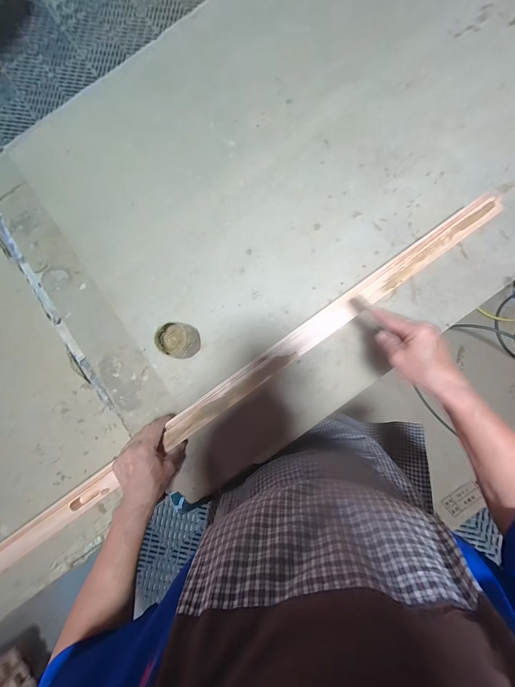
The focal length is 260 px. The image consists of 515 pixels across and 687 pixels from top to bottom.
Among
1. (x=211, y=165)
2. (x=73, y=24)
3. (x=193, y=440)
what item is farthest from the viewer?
(x=73, y=24)

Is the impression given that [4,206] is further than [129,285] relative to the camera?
Yes

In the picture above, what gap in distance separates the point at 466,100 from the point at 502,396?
120.8 centimetres

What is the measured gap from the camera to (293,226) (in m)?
0.51

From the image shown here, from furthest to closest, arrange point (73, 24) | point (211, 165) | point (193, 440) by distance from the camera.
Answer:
point (73, 24) > point (211, 165) > point (193, 440)

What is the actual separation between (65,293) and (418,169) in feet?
2.42

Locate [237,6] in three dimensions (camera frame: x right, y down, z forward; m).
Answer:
(-0.041, -0.705, 0.554)

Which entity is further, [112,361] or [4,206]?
[4,206]

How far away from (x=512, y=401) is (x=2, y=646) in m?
2.42

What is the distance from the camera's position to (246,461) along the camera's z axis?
1.595 ft

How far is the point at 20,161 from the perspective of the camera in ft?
1.93

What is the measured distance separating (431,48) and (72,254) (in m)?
0.83

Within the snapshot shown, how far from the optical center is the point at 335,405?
48.0 cm

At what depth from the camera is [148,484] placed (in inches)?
14.48

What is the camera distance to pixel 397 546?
0.20 m

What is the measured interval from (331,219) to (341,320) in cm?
21.4

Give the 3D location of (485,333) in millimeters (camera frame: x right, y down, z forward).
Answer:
(1035, -44, 1198)

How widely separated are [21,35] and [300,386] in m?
2.73

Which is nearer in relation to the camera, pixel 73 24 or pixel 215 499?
pixel 215 499

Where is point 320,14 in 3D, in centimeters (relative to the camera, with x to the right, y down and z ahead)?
(12.5, -65.9, 53.0)

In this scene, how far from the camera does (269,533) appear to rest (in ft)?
0.78

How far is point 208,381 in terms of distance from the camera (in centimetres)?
49.7

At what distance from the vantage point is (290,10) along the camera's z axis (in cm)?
54.0
